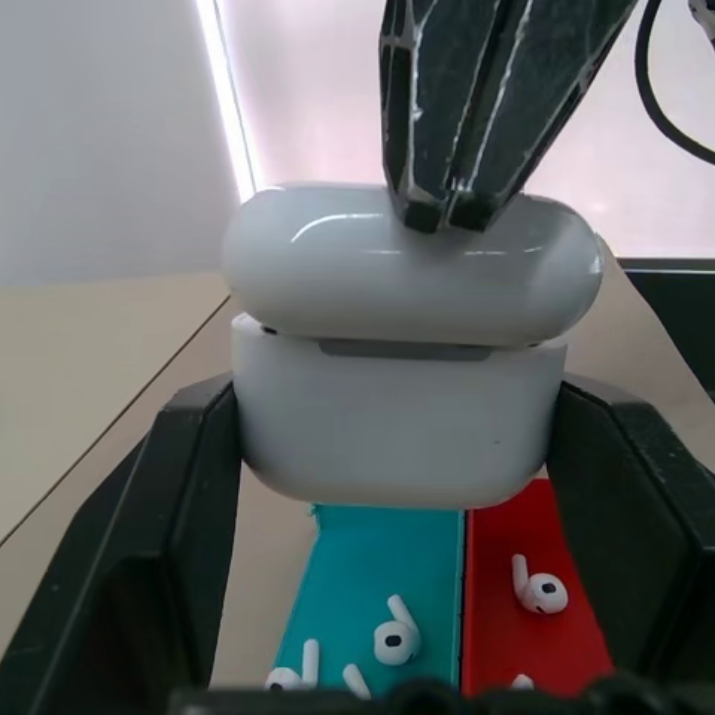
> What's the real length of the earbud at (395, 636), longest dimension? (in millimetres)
roughly 26 millimetres
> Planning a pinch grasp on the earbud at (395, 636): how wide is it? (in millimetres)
roughly 15 millimetres
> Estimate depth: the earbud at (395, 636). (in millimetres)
roughly 214 millimetres
